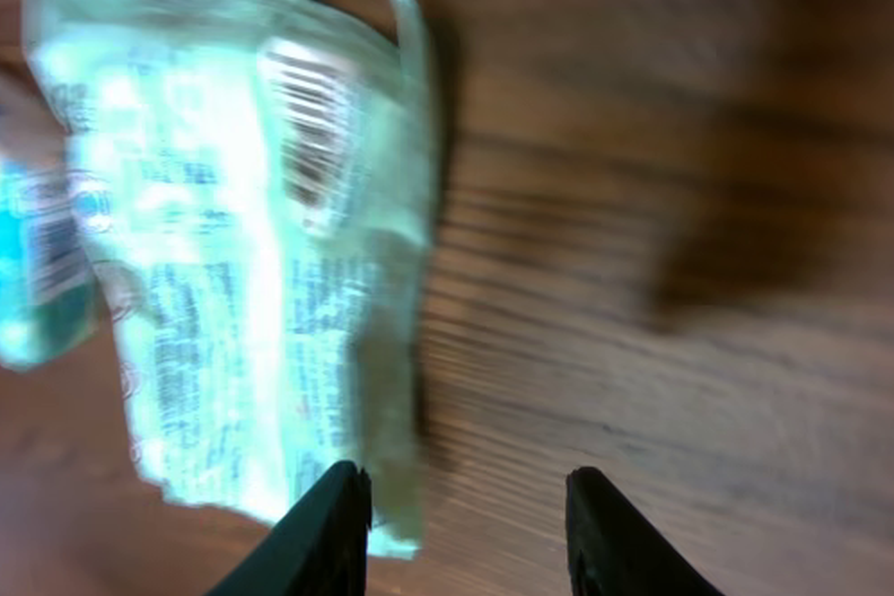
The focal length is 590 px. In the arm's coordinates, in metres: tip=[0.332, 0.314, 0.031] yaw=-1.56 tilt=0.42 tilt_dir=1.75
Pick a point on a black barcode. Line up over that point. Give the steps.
Black barcode: at (313, 92)
Where the gripper would land: (549, 374)
Gap right in the picture ≈ -0.034 m
Gap up in the picture ≈ 0.058 m
Picture right, in the arm's axes = (cos(yaw), sin(yaw)) = (cos(-1.56), sin(-1.56)) = (0.011, -1.000)
Picture up, in the arm's axes = (-sin(yaw), cos(yaw)) = (1.000, 0.011)
Move = gap right × picture right + gap up × picture up = -0.034 × (0.011, -1.000) + 0.058 × (1.000, 0.011) = (0.058, 0.035) m
Goal = tip + move = (0.332, 0.314) + (0.058, 0.035) = (0.390, 0.349) m
Length of the move = √(0.058² + 0.035²) = 0.068 m
Lined up before the move (within 0.02 m)? 0.068 ≥ 0.02, so no
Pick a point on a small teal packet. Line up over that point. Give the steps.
Small teal packet: at (2, 273)
Where the gripper would land: (549, 374)
Gap right in the picture ≈ -0.137 m
Gap up in the picture ≈ 0.006 m
Picture right, in the arm's axes = (cos(yaw), sin(yaw)) = (cos(-1.56), sin(-1.56)) = (0.011, -1.000)
Picture up, in the arm's axes = (-sin(yaw), cos(yaw)) = (1.000, 0.011)
Move = gap right × picture right + gap up × picture up = -0.137 × (0.011, -1.000) + 0.006 × (1.000, 0.011) = (0.004, 0.137) m
Goal = tip + move = (0.332, 0.314) + (0.004, 0.137) = (0.336, 0.451) m
Length of the move = √(0.004² + 0.137²) = 0.137 m
Lined up before the move (within 0.02 m)? 0.137 ≥ 0.02, so no
